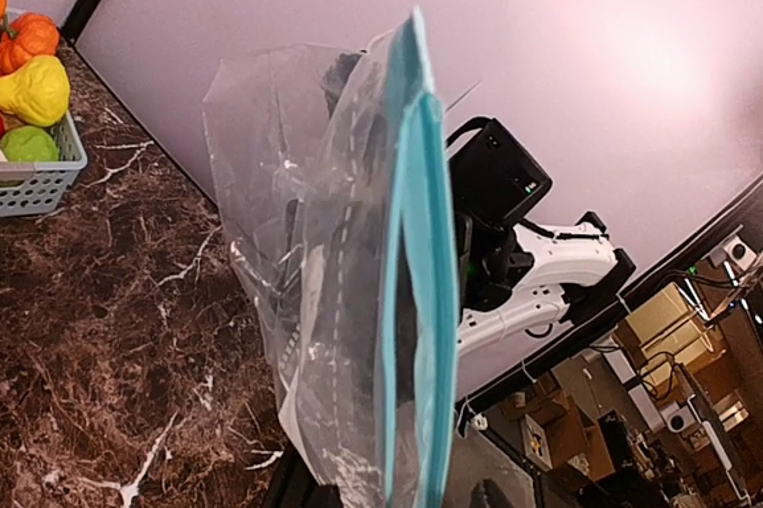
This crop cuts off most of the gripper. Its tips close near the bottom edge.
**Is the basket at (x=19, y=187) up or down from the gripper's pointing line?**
up

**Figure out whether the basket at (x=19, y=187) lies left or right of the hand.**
left

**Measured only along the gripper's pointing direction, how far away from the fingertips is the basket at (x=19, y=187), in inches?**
approximately 10 in

